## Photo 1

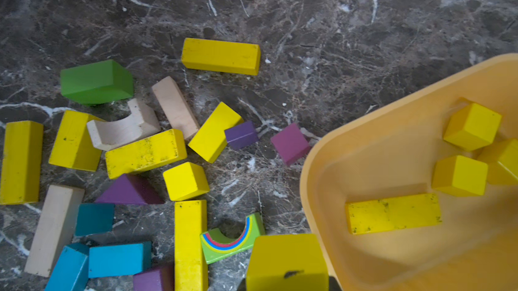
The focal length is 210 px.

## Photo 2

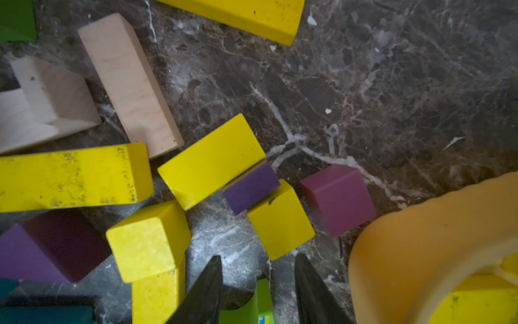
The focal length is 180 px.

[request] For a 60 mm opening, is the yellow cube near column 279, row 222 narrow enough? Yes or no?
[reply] Yes.
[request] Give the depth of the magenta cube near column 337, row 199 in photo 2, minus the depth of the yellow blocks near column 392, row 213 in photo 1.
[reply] -104 mm.
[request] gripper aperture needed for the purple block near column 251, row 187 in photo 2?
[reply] 17 mm.
